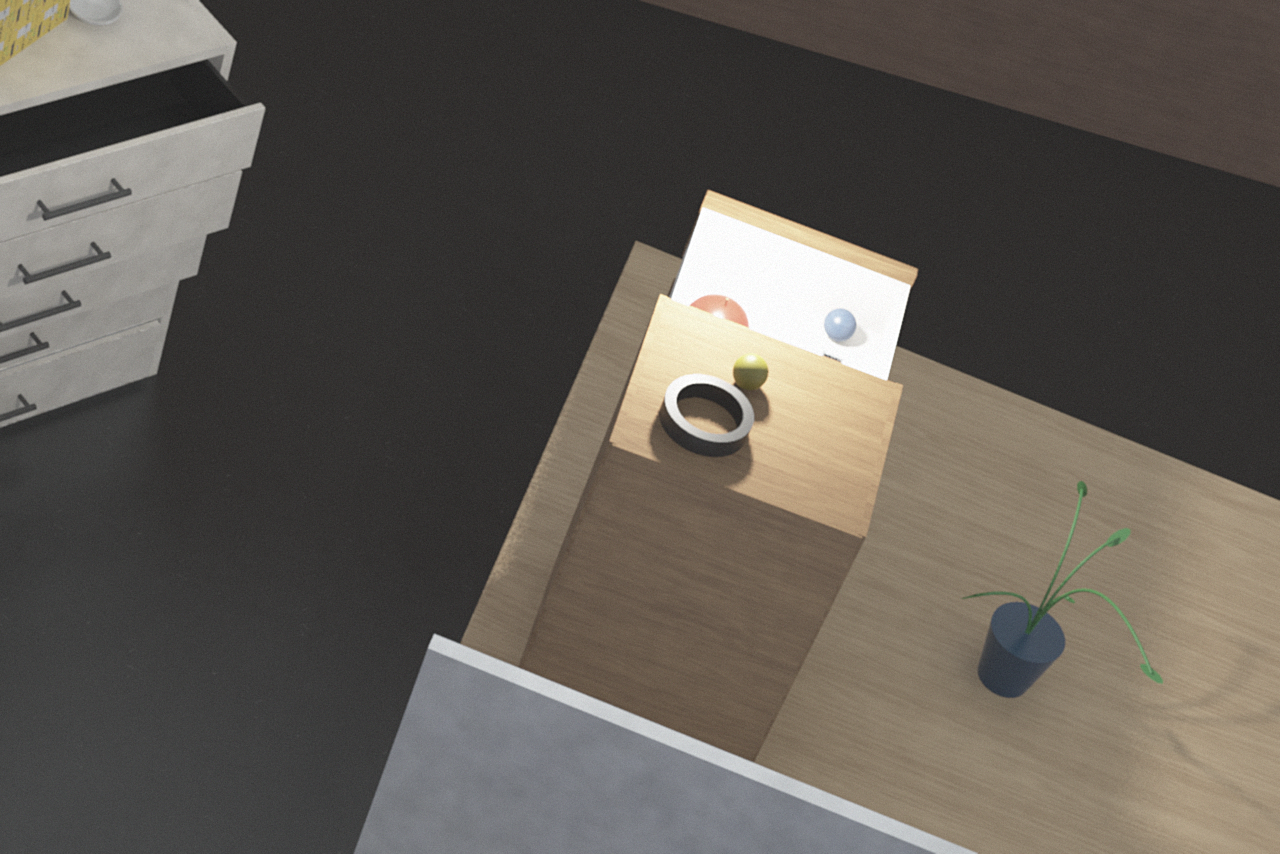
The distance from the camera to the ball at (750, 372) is 3.28 m.
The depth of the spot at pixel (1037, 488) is 4.02 m.
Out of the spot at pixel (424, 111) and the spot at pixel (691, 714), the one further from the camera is the spot at pixel (424, 111).
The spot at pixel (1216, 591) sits 3.97 m from the camera.
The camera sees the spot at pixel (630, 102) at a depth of 5.82 m.
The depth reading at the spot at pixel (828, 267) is 3.55 m.
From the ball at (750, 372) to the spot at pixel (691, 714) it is 0.42 m.
